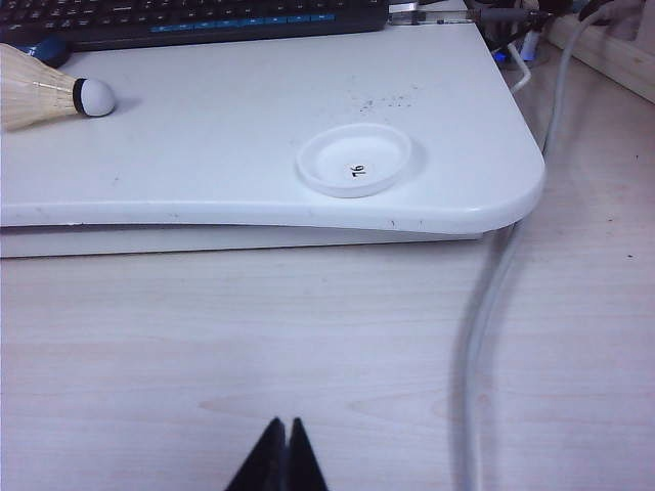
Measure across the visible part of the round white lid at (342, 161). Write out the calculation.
Real span ≈ 6.7 cm
Opposite edges: (296, 161), (409, 161)
Span in pixels = 409 - 296 = 113 px
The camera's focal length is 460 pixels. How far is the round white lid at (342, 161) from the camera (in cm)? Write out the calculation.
Depth = focal length × real span / span in pixels = 460 × 6.7 / 113 = 27.3 cm
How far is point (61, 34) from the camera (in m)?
0.462
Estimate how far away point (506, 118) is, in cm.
30.0
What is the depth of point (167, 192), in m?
0.276
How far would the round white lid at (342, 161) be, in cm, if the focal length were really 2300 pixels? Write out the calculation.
Depth = focal length × real span / span in pixels = 2300 × 6.7 / 113 = 136.4 cm
